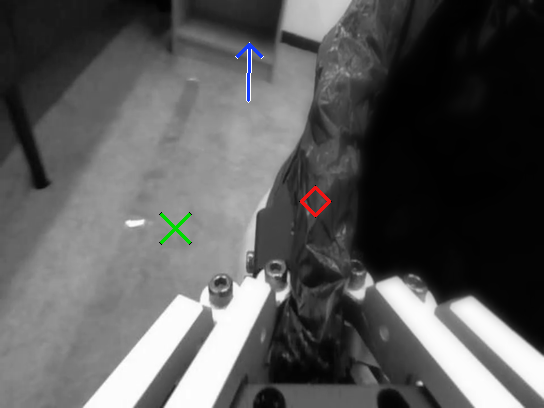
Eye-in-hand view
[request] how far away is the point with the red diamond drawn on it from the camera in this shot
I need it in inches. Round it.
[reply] The depth is 4 inches.
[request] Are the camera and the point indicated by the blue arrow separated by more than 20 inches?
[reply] Yes
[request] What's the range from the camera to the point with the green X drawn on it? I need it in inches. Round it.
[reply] The camera is 24 inches from the point with the green X drawn on it.
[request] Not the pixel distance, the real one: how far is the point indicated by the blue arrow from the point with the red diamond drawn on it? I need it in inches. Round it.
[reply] About 44 inches, straight-line.
